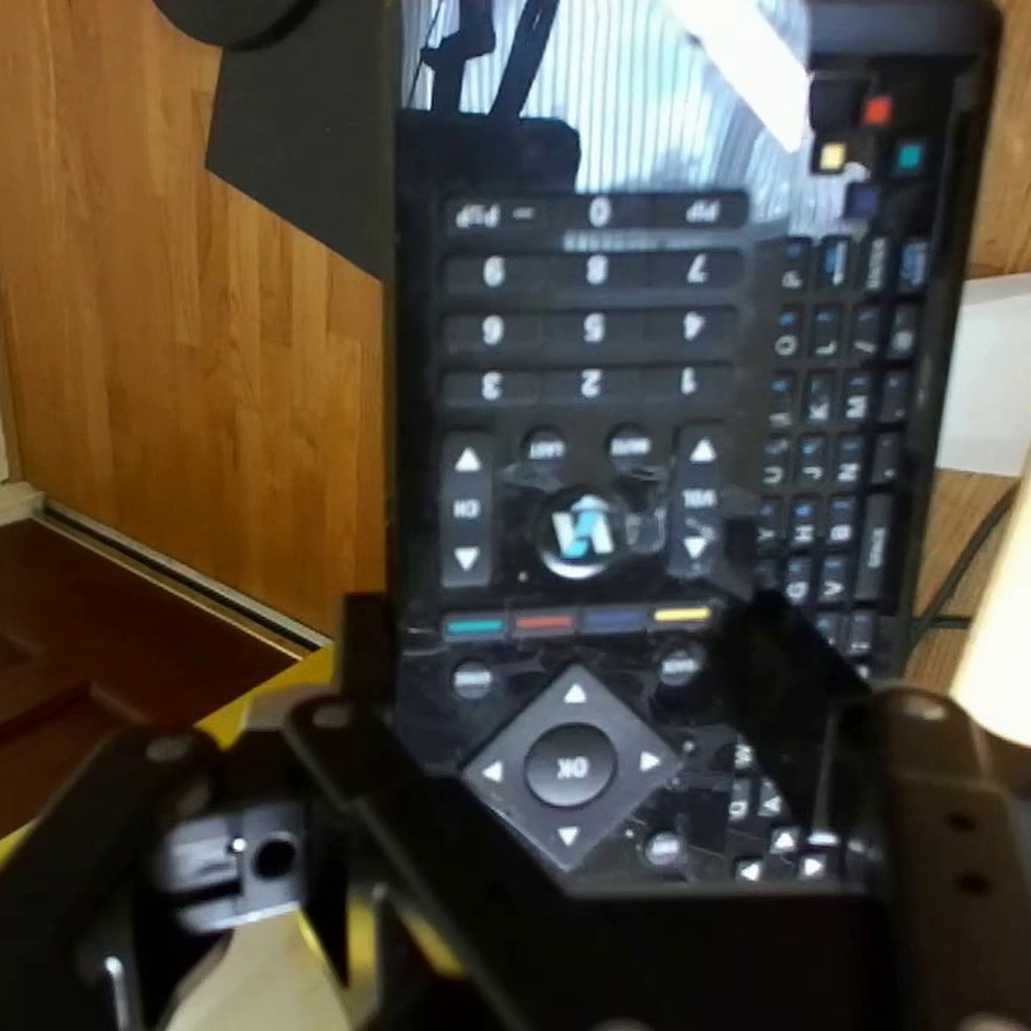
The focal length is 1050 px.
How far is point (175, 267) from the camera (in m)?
1.505
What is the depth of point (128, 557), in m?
1.852
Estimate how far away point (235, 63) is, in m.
1.256
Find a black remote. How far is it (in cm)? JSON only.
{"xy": [689, 166], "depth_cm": 14.2}
